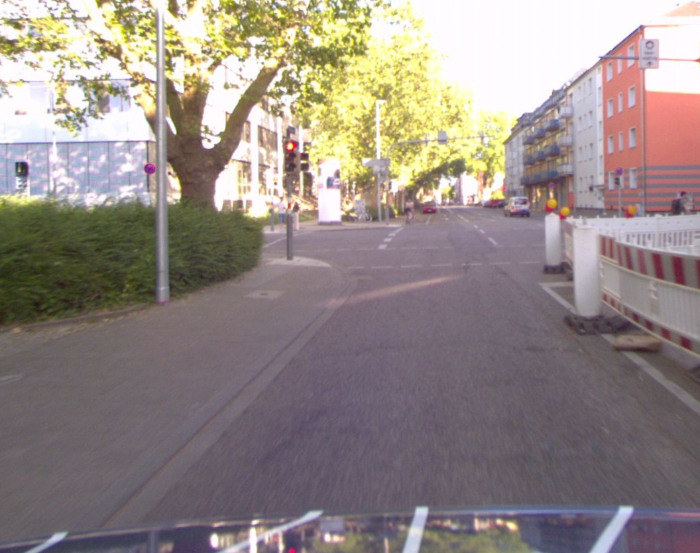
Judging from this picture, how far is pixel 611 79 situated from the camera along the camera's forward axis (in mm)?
41839

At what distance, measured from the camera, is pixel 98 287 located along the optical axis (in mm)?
8909

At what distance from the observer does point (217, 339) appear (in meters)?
7.89

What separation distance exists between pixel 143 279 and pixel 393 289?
14.6 ft

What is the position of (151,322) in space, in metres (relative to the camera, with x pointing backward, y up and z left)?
(-8.97, -0.58, 2.68)

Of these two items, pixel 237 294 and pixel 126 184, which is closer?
pixel 237 294

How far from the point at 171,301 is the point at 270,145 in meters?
54.4

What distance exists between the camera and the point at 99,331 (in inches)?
332

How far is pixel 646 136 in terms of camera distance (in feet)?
116

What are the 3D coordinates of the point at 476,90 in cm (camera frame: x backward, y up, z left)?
(-4354, 1410, -974)

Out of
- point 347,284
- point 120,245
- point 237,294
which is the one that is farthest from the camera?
point 347,284

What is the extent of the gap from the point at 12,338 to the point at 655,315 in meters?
7.25

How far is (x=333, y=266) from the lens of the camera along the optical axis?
1602 cm

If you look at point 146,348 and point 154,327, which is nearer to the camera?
point 146,348

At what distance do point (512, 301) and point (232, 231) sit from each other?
5.66m

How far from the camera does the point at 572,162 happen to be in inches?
2137

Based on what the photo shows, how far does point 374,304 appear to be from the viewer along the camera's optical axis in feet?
33.4

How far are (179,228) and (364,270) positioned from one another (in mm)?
4879

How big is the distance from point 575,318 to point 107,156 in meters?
35.1

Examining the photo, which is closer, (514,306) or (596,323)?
(596,323)

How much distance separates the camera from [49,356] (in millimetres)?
7190

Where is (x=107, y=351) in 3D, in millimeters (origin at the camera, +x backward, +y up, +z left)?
(-7373, -801, 2669)

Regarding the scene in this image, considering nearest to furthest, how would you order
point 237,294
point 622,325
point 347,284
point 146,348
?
point 622,325
point 146,348
point 237,294
point 347,284
